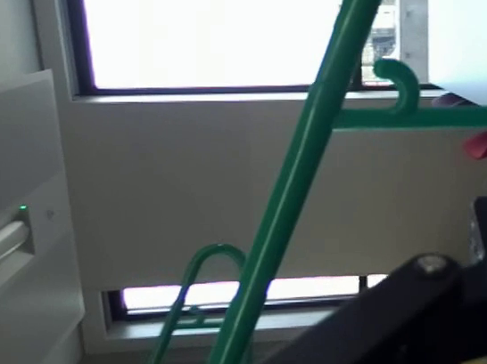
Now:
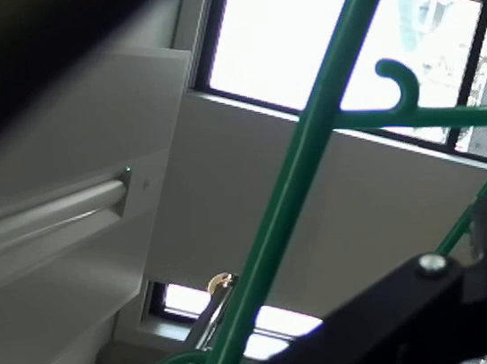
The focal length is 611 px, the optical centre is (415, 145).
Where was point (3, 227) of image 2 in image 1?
out of view
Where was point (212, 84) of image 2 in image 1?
[98, 84]
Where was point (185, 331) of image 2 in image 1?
[159, 326]
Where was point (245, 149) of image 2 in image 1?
[153, 141]
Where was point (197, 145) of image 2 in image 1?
[103, 150]
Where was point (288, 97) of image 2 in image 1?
[189, 77]
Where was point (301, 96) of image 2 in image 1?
[194, 73]
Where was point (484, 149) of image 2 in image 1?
hidden
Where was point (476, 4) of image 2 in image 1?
out of view
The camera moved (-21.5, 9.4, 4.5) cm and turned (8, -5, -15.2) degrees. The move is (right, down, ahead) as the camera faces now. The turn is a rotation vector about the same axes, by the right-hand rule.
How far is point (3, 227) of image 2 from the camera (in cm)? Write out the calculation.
In image 1: out of view, so can't triangulate
Depth: about 165.5 cm
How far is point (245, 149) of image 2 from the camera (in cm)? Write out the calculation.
In image 1: (153, 141)
Lens distortion: small
Corrected for the turn = (153, 141) rotated by (-8, 5, 15.2) degrees = (212, 165)
Shift in x = 212 - 245 = -33 px
Pixels from centre = 212 - 415 = -203 px
Depth = (focal length * move right - pixels from centre * move ahead) / shift = (611 * (-21.5) - (-203) * 4.5) / (-33) = (-13136.5 - (-913.5)) / (-33) = -12223 / (-33) = 370.4 cm
